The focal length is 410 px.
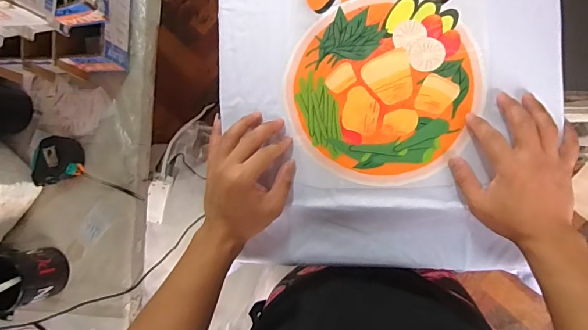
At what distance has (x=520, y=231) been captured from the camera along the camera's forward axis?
41.5 centimetres

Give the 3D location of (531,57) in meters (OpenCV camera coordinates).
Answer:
(0.275, -0.125, 0.472)

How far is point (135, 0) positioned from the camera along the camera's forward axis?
69.9 cm

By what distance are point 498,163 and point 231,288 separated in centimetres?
71.1

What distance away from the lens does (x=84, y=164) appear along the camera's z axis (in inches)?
27.29

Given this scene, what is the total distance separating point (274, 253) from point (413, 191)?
0.604 ft

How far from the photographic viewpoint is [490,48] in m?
0.48

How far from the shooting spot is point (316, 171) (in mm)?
498

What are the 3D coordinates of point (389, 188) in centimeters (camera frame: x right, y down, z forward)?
(11.1, 2.7, 48.0)

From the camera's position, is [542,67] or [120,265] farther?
[120,265]

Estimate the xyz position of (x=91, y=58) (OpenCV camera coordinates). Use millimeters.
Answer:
(-311, -163, 633)

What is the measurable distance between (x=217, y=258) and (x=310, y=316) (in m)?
0.12

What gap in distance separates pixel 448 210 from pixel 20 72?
733mm

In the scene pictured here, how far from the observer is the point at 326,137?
1.640ft

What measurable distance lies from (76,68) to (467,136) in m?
0.60

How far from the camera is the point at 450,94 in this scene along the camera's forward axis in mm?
478

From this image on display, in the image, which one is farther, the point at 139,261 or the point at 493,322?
the point at 493,322

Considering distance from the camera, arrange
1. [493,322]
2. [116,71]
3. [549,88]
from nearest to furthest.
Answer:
[549,88]
[116,71]
[493,322]

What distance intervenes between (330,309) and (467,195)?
0.19 metres

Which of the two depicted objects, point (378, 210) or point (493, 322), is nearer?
point (378, 210)

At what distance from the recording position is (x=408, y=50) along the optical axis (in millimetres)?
490

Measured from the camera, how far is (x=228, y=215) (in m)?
0.45

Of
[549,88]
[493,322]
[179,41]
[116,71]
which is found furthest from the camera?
[179,41]
